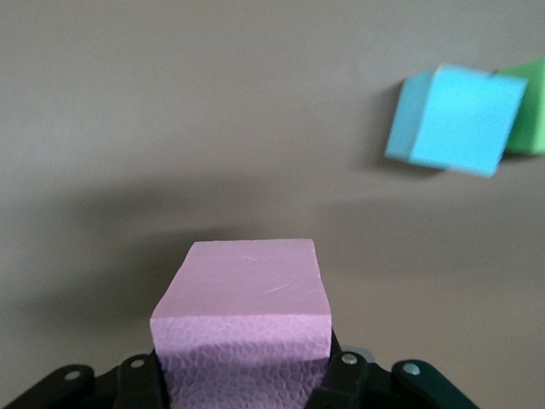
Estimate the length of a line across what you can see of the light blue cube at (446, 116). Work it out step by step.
True size ≈ 7.9 cm
Endpoints: (396, 107), (511, 129)
Size in the image = √((511 - 396)² + (129 - 107)²) = 117 px
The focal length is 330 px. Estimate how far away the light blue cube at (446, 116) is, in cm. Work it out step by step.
Distance from the camera = focal length · true size / size in the image = 330 · 7.9 / 117 = 22.3 cm
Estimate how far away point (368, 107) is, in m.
0.268
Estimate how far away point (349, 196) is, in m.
0.285
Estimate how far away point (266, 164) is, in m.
0.283
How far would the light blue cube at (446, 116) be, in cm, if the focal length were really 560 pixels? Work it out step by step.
Distance from the camera = focal length · true size / size in the image = 560 · 7.9 / 117 = 37.8 cm
